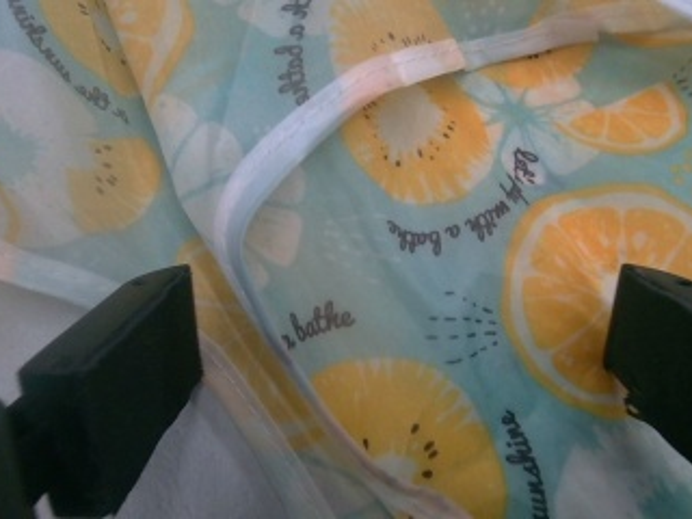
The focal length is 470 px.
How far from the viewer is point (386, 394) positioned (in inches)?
4.30

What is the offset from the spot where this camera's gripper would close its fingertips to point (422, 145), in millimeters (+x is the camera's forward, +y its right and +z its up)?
(10, 8, 36)

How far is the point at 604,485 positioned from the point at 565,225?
0.182ft

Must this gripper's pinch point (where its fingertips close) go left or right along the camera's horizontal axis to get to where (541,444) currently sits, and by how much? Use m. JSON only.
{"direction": "right", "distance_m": 0.033}

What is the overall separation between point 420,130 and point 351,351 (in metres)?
0.059

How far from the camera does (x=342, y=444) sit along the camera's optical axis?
0.106 metres

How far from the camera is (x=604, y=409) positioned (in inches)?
3.54

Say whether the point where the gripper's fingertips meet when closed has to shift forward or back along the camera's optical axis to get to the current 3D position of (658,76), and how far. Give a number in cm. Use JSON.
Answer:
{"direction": "forward", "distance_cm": 1.9}

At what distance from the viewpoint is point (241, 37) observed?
0.137 m

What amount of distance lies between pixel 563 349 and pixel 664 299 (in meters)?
0.022

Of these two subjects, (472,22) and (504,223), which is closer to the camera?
(504,223)

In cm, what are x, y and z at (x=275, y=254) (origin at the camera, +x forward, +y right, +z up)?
(11.8, -1.7, 0.1)

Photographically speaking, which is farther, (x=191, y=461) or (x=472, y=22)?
(x=472, y=22)

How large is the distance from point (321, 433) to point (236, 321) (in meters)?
0.032

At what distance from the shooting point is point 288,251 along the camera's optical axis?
4.71 inches

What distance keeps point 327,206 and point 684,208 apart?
0.302ft

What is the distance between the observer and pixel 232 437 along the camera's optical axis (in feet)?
0.348

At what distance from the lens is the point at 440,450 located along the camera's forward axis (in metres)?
0.106

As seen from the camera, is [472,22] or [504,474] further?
[472,22]

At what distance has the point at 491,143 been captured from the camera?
0.114m

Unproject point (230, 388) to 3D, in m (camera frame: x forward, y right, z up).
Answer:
(0.097, -0.024, -0.026)

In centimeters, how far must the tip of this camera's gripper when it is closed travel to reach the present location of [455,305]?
1.6

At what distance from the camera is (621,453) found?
8.8cm

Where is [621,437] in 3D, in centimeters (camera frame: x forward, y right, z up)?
(8.9, 5.3, -3.4)

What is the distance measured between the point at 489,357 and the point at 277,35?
106 mm
